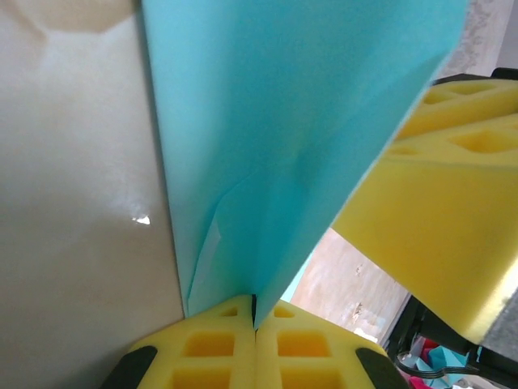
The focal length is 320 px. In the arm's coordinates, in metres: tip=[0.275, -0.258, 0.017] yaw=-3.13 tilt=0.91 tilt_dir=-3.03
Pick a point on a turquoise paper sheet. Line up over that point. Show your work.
Turquoise paper sheet: pixel (283, 121)
Going straight down, the gripper lands at: (244, 307)
Error right in the picture ≈ -0.005 m (as if seen from straight overhead; perspective puts the point's pixel right of the landing spot)
Error up in the picture ≈ 0.057 m
Picture right, in the arm's axes = (cos(yaw), sin(yaw)) = (cos(-3.13), sin(-3.13)) = (-1.000, -0.012)
Picture up, in the arm's axes = (-sin(yaw), cos(yaw)) = (0.012, -1.000)
Move = error right * picture right + error up * picture up = -0.005 * (-1.000, -0.012) + 0.057 * (0.012, -1.000) = (0.006, -0.057) m
Goal = tip + move = (0.275, -0.258) + (0.006, -0.057) = (0.281, -0.315) m
Distance to move = sqrt(0.006^2 + (-0.057)^2) = 0.057 m
Lined up before moving (within 0.02 m)? 0.057 >= 0.02, so no
